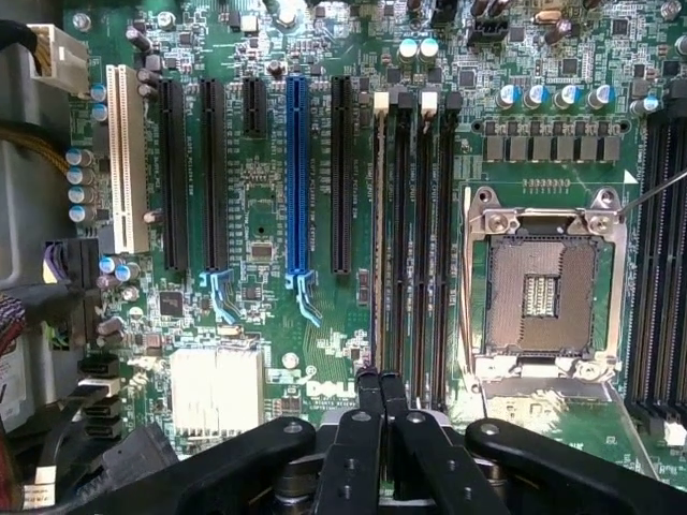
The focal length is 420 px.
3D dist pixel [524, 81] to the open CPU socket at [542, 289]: 97 mm
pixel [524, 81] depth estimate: 191 mm
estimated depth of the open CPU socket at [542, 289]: 201 mm
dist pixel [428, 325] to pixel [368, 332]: 29 mm
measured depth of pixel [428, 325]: 205 mm
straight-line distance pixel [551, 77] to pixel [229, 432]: 231 mm
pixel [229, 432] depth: 214 mm
